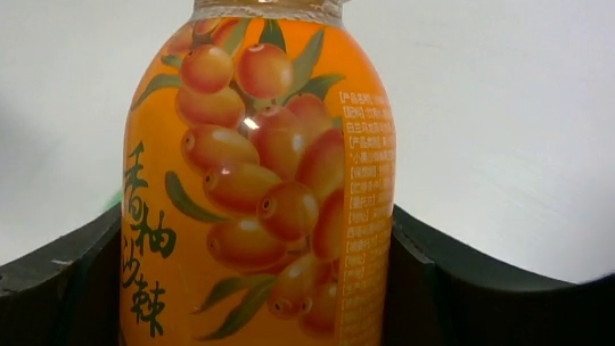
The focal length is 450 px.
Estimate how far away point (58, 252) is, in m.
0.091
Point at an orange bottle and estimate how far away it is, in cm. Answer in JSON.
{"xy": [259, 142], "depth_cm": 8.1}
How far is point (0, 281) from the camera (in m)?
0.073
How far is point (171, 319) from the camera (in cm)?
8.3
